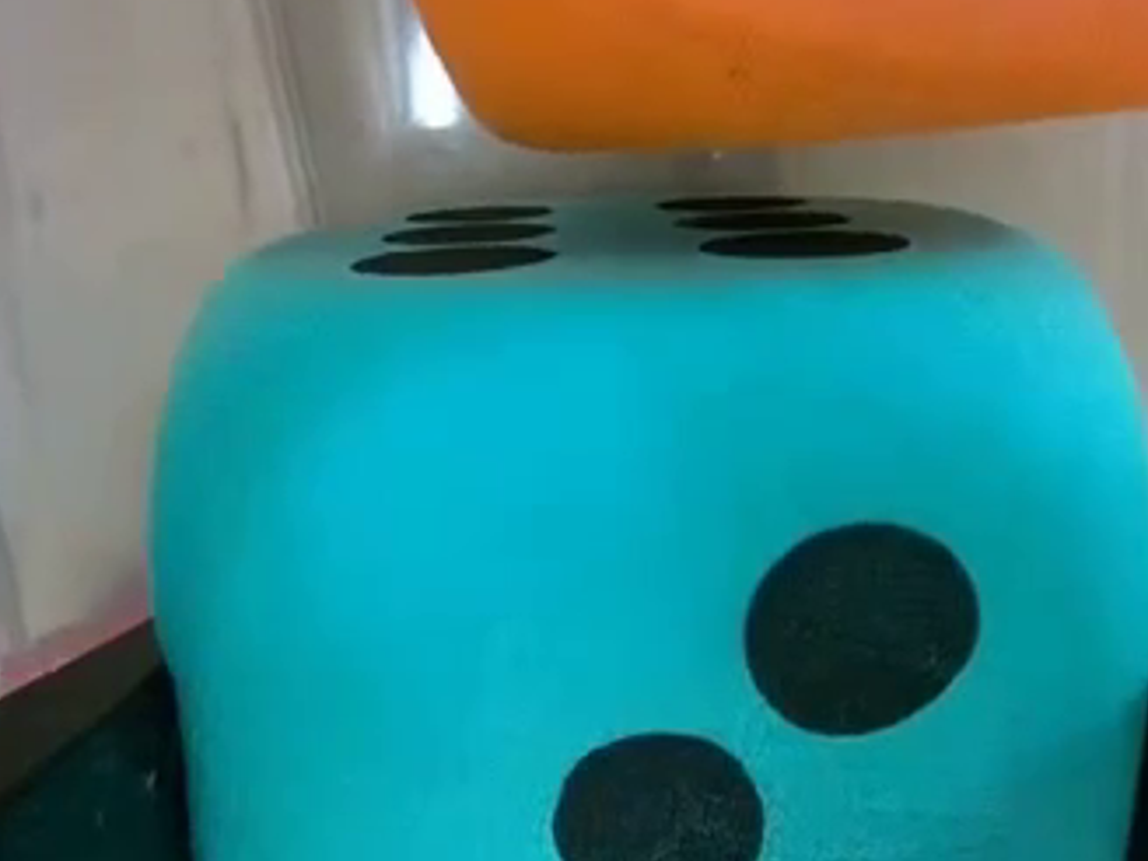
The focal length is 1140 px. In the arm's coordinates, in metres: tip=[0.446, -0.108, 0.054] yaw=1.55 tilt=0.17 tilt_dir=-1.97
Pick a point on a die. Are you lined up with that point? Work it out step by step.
Die: pixel (656, 519)
Going straight down, the gripper lands at: (667, 647)
Error right in the picture ~ 0.001 m
Error up in the picture ~ 0.024 m
Picture right, in the arm's axes = (cos(yaw), sin(yaw)) = (cos(1.55), sin(1.55)) = (0.021, 1.000)
Picture up, in the arm's axes = (-sin(yaw), cos(yaw)) = (-1.000, 0.021)
Move = error right * picture right + error up * picture up = 0.001 * (0.021, 1.000) + 0.024 * (-1.000, 0.021) = (-0.024, 0.002) m
New position = tip + move = (0.446, -0.108) + (-0.024, 0.002) = (0.422, -0.106) m
Length of the move = sqrt((-0.024)**2 + 0.002**2) = 0.024 m
Lined up (within 0.02 m)? 0.024 >= 0.02, so no
